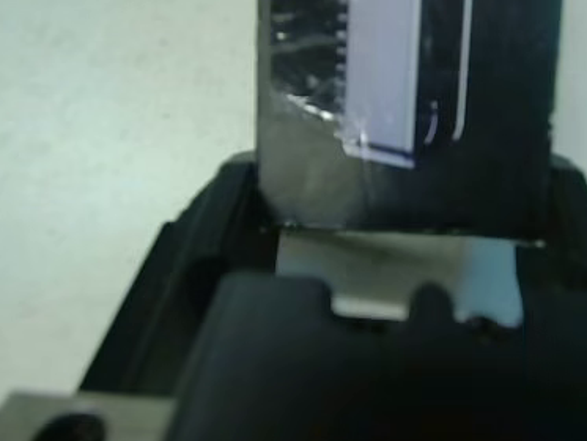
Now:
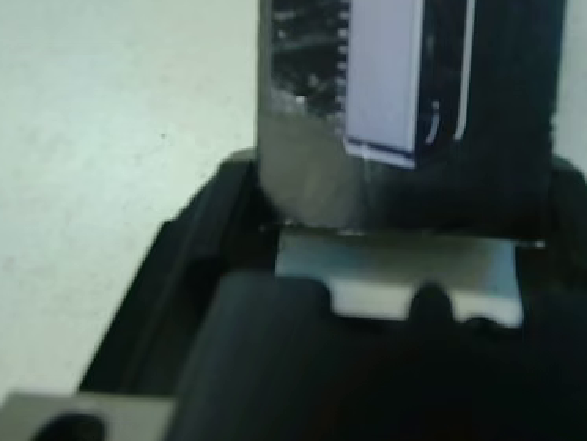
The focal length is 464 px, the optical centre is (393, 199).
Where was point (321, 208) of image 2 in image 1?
moved
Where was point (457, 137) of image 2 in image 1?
moved
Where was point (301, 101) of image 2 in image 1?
moved
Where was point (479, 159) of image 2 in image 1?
moved
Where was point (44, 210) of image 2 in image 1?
[68, 85]
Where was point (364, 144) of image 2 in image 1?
moved
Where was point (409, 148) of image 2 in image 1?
moved
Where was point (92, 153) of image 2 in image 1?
[116, 44]
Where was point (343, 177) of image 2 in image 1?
moved
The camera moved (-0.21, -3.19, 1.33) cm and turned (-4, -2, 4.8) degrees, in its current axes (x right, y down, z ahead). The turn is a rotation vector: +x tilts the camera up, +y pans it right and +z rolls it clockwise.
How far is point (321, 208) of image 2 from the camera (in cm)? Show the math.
Match in image 1: it moved, so can't triangulate
Estimated depth ~ 8.9 cm
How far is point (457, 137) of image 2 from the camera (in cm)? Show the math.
Match in image 1: it moved, so can't triangulate
Estimated depth ~ 8.7 cm
